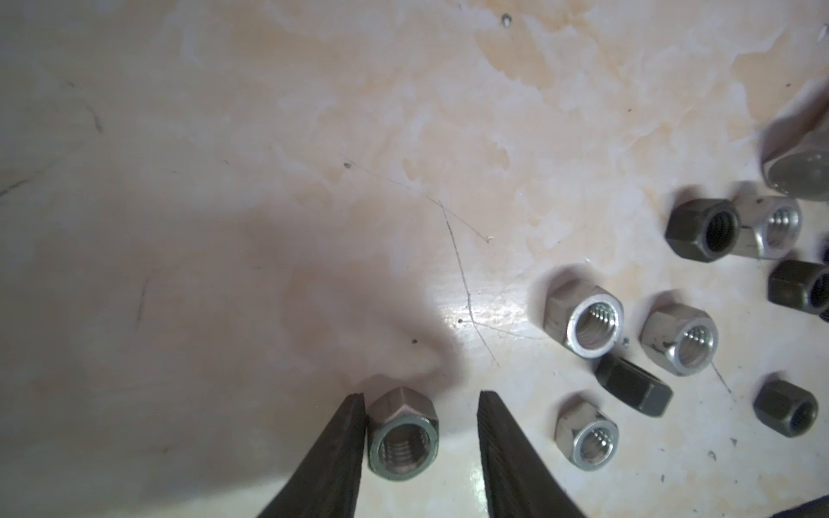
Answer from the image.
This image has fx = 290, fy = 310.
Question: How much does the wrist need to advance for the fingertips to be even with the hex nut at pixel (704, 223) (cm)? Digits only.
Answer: 3.6

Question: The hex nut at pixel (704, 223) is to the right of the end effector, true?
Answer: Yes.

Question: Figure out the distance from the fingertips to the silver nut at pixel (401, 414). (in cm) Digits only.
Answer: 0.5

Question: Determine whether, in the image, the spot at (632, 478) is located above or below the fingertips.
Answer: Below.

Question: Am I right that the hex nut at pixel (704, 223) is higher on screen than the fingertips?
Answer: Yes.

